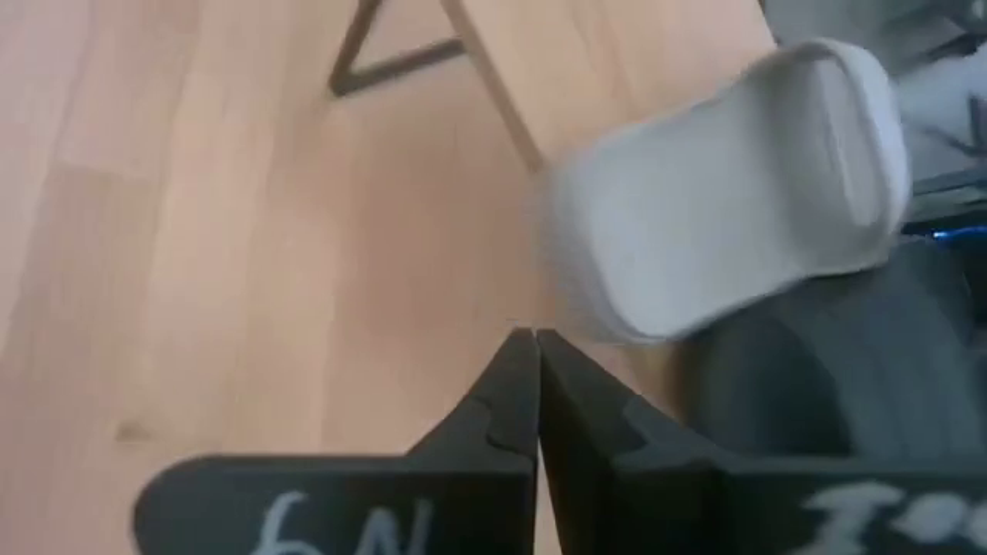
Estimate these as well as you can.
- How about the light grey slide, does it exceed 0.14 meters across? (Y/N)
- N
